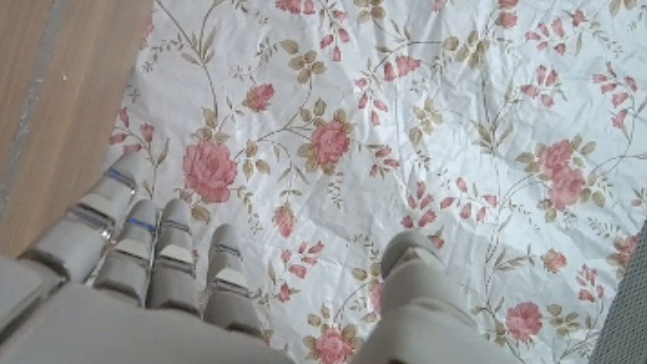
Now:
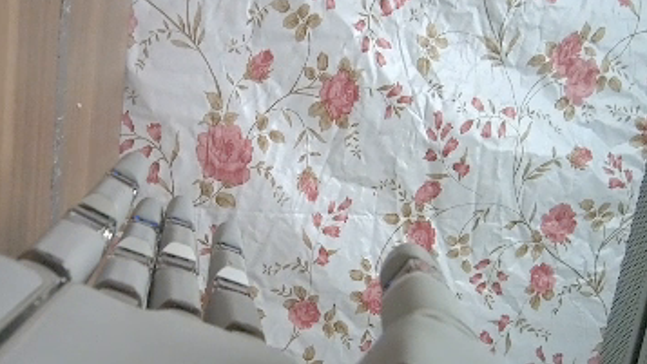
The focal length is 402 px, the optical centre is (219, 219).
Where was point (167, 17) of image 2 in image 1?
[182, 31]
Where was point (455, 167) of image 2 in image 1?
[430, 239]
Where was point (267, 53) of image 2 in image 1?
[269, 87]
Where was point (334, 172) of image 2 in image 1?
[311, 215]
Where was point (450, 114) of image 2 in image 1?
[433, 187]
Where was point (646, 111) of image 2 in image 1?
[625, 232]
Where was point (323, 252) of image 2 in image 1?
[285, 289]
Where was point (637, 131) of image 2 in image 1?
[614, 250]
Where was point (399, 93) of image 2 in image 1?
[387, 155]
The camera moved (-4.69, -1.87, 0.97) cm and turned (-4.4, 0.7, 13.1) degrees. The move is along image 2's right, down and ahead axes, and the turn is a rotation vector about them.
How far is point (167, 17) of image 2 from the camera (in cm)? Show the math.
In image 1: (182, 31)
Lens distortion: small, but non-square pixels can throw off triangulation
Depth ≈ 52.1 cm
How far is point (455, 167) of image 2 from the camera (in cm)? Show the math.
In image 1: (430, 239)
Lens distortion: small
With the camera's turn undone = (430, 239) rotated by (4.4, -0.7, -13.1) degrees = (420, 161)
Parallax in x = 420 − 455 = -35 px
Pixels from centre = 420 − 219 = 201 px
Depth = (focal length × move right − pixels from centre × move ahead) ÷ parallax = (402 × (-4.69) − 201 × 0.97) ÷ (-35) = (-1885.38 − 194.97) ÷ (-35) = -2080.35 ÷ (-35) = 59.4 cm
